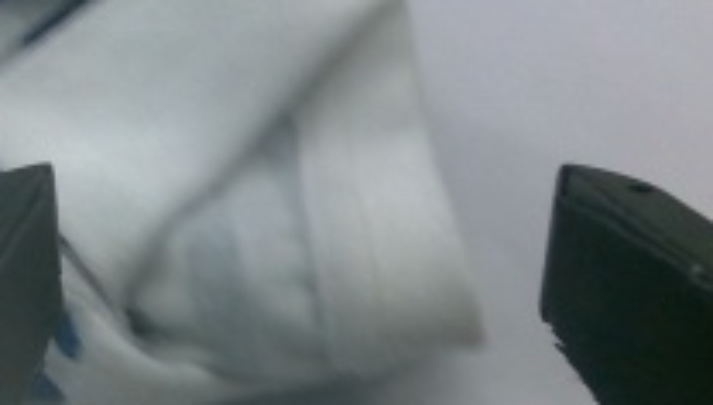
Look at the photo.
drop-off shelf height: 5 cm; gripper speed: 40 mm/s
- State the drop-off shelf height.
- 5 cm
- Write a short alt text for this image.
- Close-up of pale folded fabric between two dark gripper fingers.
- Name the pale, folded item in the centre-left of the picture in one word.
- Fabric
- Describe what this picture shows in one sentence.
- A folded piece of whitish fabric with some blue marks lies on a pale, plain surface, between two dark gripper fingers at the left and right edges.
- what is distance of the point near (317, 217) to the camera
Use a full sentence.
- The estimated depth of the point near (317, 217) from the camera is 122 millimeters.
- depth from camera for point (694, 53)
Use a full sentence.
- The distance from the camera to point (694, 53) comes out to 242 millimeters.
